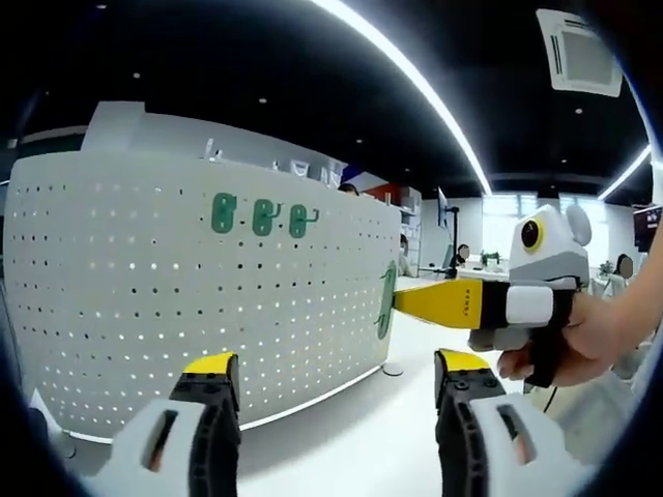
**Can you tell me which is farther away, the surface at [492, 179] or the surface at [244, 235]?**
the surface at [492, 179]

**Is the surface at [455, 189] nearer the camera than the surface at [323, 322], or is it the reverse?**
the surface at [323, 322]

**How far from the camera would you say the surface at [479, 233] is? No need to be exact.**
4724 millimetres

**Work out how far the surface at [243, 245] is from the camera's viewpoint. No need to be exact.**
237 millimetres

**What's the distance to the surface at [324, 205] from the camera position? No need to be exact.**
316 millimetres

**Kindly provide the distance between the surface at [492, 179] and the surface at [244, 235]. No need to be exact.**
5561 millimetres

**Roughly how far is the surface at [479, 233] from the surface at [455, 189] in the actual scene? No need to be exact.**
1275 millimetres

